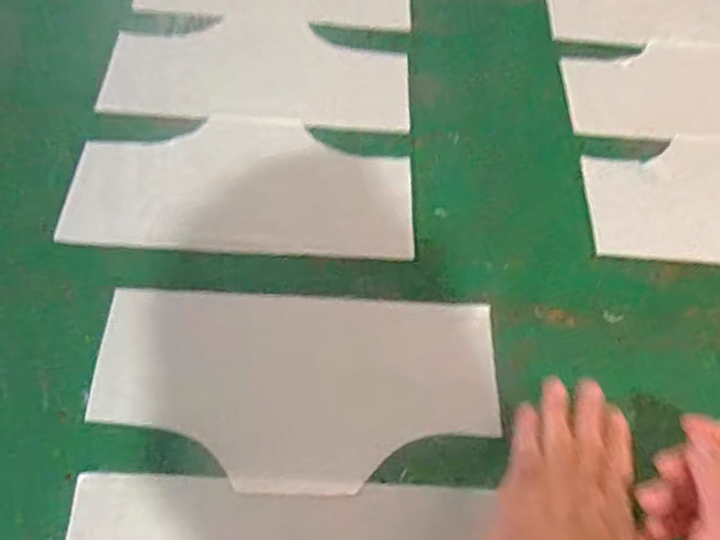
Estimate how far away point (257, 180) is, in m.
0.645
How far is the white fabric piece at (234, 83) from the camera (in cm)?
74.1
